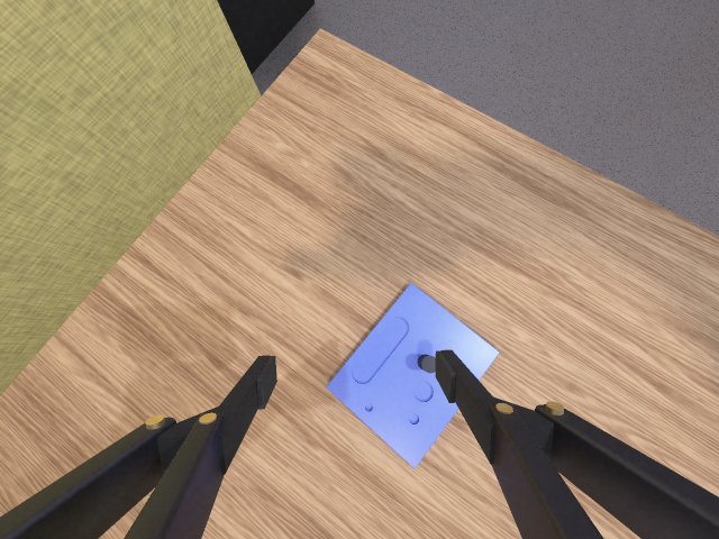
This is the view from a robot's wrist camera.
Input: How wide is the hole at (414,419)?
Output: around 0.8 centimetres
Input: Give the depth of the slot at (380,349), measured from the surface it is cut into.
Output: around 0.3 centimetres
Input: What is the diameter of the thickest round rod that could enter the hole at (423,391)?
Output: around 1.7 centimetres
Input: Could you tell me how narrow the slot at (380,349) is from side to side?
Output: around 1.9 centimetres
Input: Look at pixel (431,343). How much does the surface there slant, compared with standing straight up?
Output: around 90°
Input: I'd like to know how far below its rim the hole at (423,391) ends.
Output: around 0.3 centimetres
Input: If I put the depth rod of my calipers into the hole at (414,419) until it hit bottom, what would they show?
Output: around 0.4 centimetres
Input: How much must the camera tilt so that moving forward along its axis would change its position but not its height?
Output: around 77°
